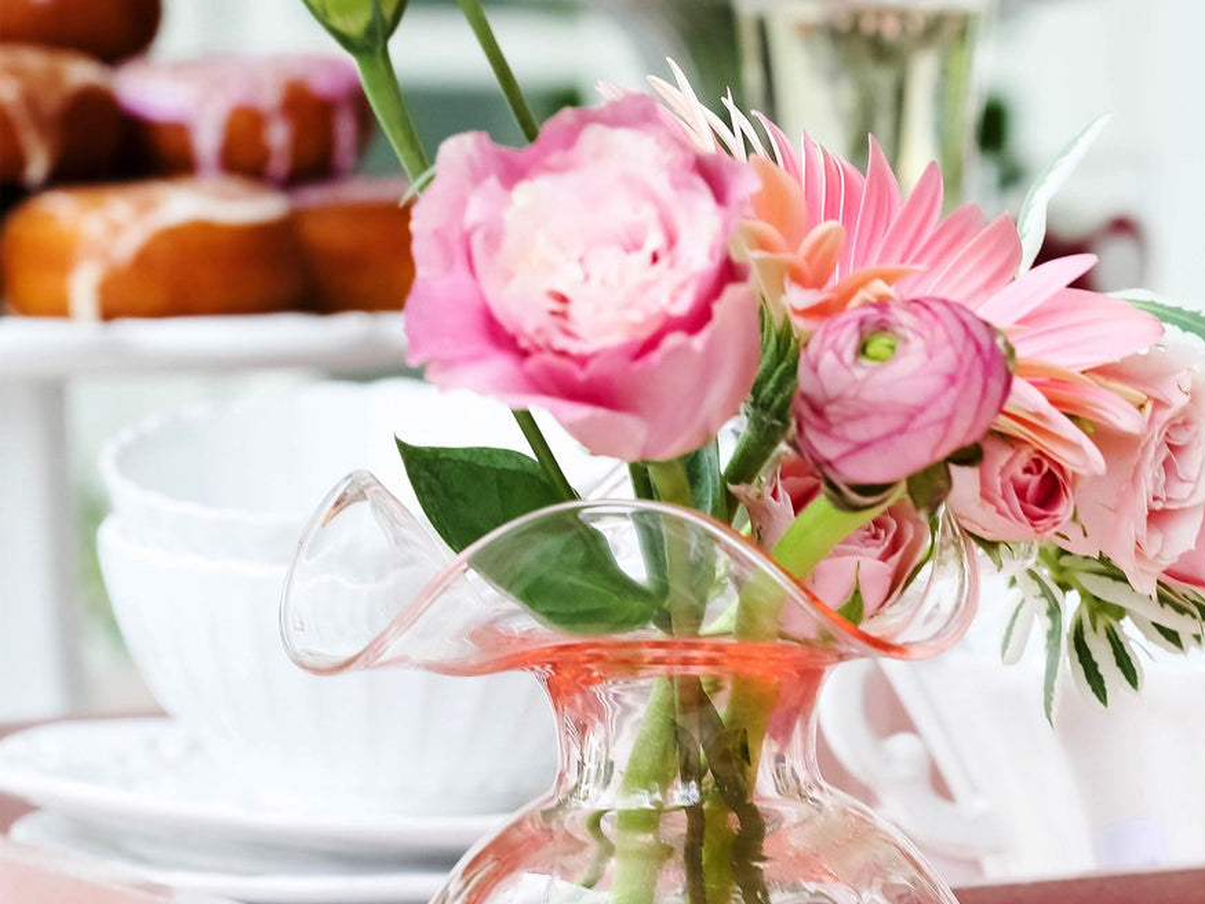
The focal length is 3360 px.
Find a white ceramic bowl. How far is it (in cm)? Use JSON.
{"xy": [291, 459], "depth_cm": 83.3}
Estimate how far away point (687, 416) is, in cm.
52.1
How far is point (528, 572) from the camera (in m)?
0.554
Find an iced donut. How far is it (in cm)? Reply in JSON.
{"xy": [246, 116], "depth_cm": 122.7}
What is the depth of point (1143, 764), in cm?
76.0
